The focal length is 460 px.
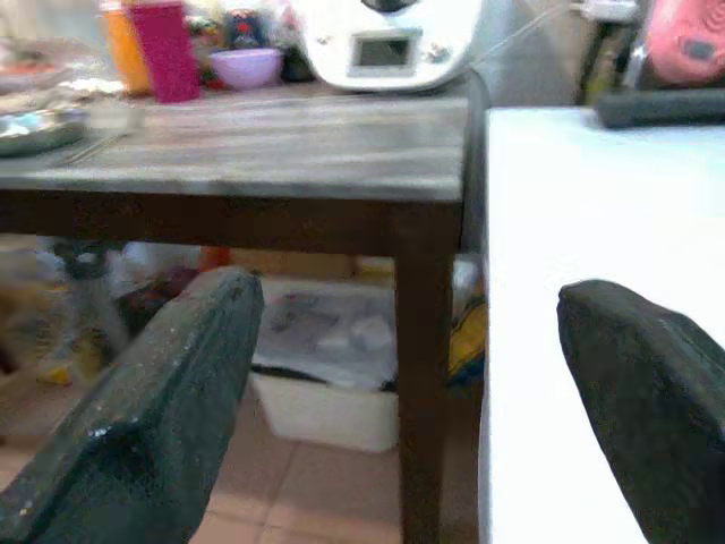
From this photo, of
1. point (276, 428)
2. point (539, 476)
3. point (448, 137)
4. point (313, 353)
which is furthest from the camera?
point (276, 428)

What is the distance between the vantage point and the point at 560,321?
0.103 m

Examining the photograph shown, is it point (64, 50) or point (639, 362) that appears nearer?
point (639, 362)

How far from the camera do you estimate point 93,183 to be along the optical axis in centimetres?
48.8

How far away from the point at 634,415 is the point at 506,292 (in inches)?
7.59

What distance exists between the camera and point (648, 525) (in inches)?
2.83

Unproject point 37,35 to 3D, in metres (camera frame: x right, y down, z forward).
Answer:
(-0.782, -0.556, 1.109)

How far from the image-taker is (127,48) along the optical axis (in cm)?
85.5

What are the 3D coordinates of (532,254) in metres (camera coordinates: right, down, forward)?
(0.110, -0.008, 0.297)

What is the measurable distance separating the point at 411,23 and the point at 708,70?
407 mm

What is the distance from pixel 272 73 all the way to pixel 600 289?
0.928 metres

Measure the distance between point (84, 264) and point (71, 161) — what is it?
2.448 feet

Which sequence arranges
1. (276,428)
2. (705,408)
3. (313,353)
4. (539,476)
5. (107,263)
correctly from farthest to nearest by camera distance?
(107,263) → (276,428) → (313,353) → (539,476) → (705,408)

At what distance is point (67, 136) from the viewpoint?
58.5 cm

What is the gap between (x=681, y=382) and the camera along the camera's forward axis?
6.4 cm

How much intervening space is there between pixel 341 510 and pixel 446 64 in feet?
2.674

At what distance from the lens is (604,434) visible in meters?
0.084

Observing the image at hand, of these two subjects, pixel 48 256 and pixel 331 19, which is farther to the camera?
pixel 48 256

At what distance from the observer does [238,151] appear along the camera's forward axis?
520mm

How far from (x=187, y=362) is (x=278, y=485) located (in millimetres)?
980

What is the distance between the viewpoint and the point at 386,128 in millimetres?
573

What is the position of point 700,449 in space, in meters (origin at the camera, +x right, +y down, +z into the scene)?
(0.044, 0.024, 0.060)

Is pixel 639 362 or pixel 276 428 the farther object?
pixel 276 428
